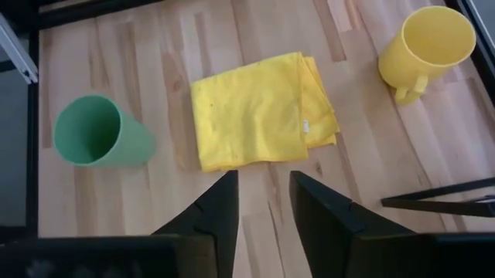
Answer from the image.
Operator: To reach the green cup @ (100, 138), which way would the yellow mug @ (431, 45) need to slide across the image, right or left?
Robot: left
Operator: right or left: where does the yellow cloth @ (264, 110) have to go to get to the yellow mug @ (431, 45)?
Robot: right
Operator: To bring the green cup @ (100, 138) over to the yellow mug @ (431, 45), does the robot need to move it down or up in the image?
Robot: up
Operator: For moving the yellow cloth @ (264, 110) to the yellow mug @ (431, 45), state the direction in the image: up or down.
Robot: up
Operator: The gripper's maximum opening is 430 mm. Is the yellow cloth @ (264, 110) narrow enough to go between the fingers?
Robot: yep
